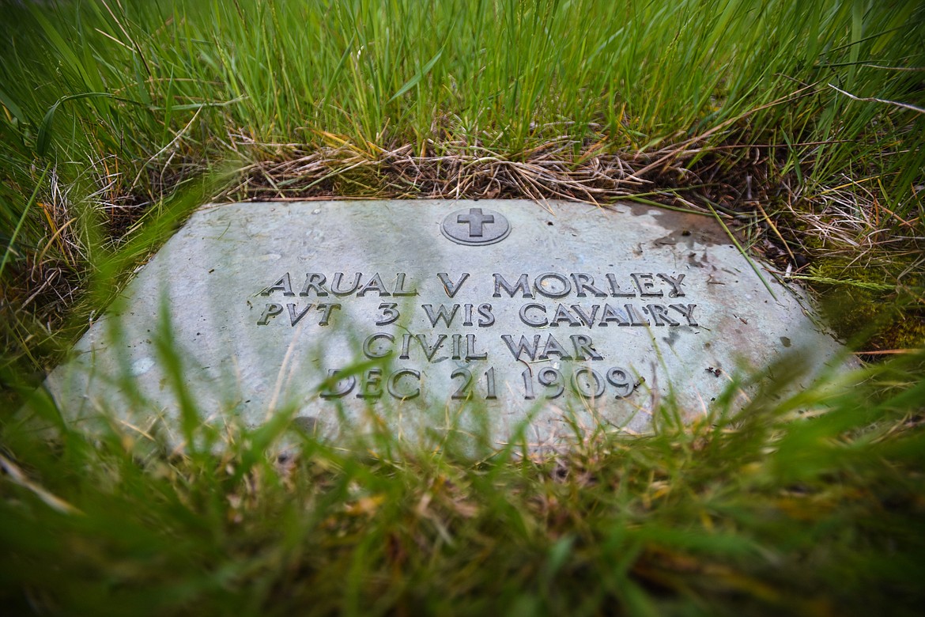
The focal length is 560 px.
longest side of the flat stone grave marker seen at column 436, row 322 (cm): 60.0
